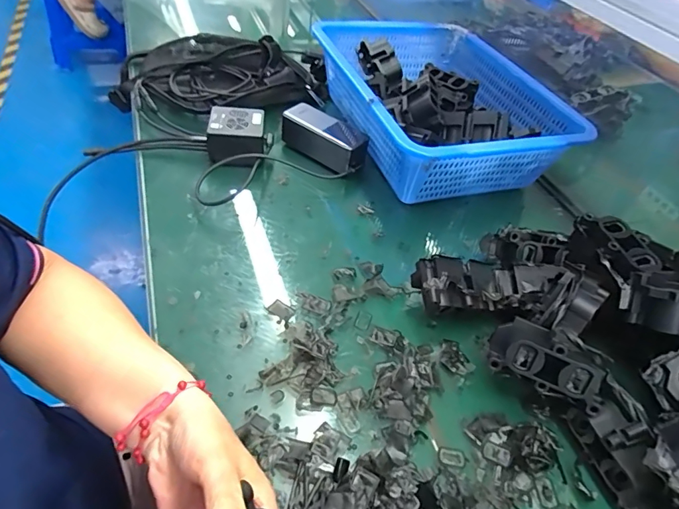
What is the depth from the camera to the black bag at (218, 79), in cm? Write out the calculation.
Edge pixels: (108, 95), (328, 95)
Actual size parallel to the image plane: about 38.5 cm
Size in pixels = 328 - 108 = 220 px
Focal length: about 430 px
Distance = focal length * actual size / size in pixels = 430 * 38.5 / 220 = 75.2 cm
